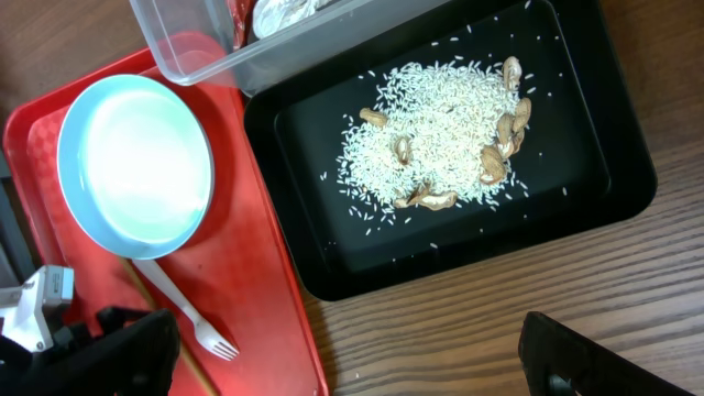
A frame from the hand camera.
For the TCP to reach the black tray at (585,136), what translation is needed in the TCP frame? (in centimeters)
18.2 cm right, then 0.0 cm up, then 19.8 cm forward
